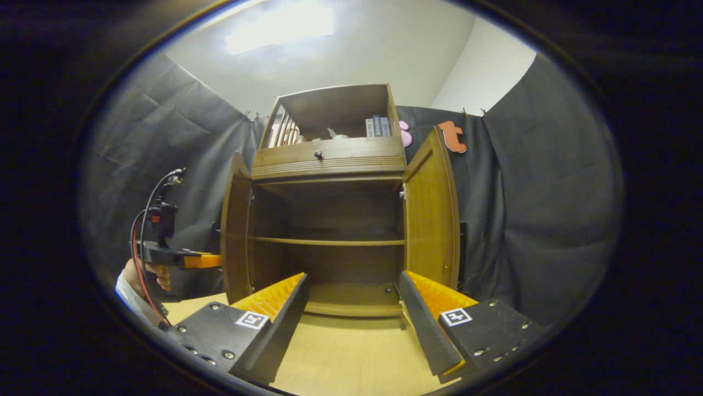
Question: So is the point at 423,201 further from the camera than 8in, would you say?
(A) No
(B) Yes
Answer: B

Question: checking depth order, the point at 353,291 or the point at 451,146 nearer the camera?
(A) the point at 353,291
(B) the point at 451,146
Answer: A

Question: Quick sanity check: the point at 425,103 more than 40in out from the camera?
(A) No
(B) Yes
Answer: B

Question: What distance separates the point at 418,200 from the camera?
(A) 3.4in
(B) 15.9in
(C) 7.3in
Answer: B

